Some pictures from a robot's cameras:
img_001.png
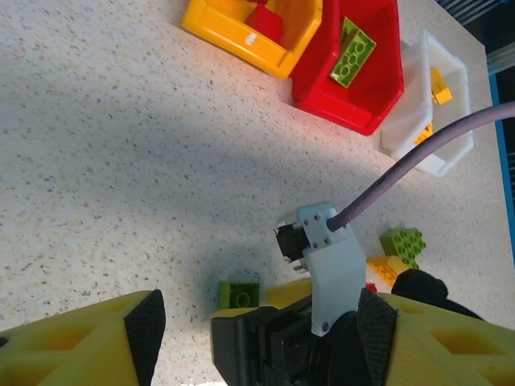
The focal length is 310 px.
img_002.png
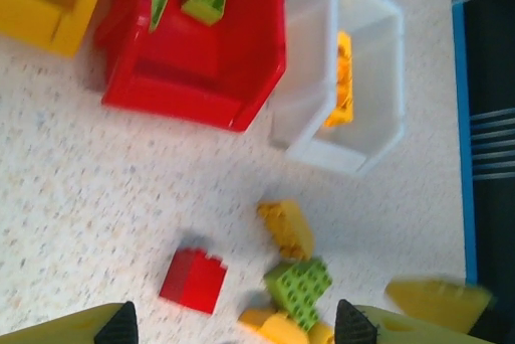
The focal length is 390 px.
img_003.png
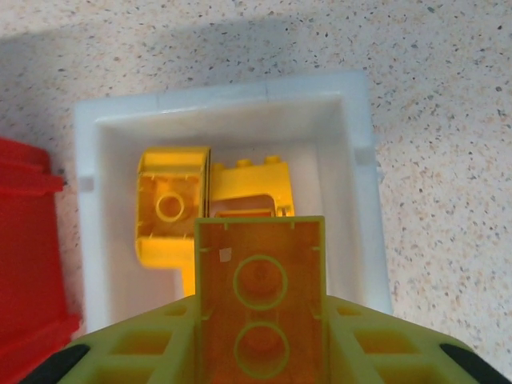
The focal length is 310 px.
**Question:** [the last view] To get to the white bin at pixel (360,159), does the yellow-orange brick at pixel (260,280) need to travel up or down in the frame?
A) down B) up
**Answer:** B)

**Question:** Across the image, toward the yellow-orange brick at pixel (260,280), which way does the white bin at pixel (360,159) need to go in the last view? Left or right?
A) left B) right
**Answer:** A)

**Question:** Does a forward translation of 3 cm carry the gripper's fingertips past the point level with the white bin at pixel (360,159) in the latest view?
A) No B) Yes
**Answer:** A)

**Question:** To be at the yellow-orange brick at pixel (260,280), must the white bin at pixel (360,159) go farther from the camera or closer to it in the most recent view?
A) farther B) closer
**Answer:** B)

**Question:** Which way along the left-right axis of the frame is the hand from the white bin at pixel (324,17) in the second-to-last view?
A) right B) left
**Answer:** B)

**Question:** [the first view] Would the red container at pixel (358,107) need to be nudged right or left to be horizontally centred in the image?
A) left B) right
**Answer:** A)

